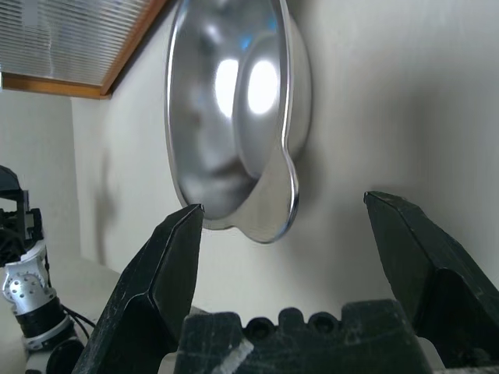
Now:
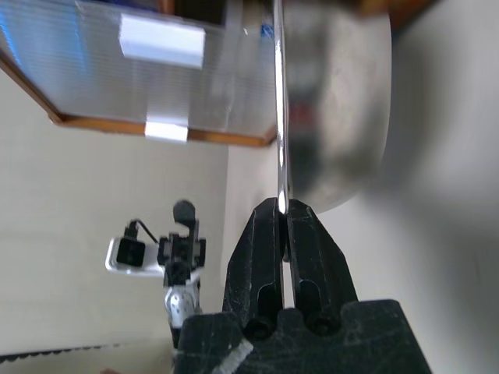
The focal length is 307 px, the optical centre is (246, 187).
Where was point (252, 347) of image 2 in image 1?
on the gripper
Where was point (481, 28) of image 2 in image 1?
out of view
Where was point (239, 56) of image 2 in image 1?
out of view
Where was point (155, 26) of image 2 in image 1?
out of view
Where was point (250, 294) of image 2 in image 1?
on the gripper
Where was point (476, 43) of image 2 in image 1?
out of view
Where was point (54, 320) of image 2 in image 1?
out of view
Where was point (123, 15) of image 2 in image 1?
out of view
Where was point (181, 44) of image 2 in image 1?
out of view
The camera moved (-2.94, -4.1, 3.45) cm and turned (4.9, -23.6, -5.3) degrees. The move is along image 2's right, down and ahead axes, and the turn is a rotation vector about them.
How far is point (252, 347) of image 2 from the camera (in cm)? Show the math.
Same point in image 1: it moves with the camera, so can't triangulate
Depth by eye ≈ 5.5 cm
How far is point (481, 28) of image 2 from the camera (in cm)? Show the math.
Same point in image 1: out of view, so can't triangulate
Depth by eye ≈ 14.9 cm
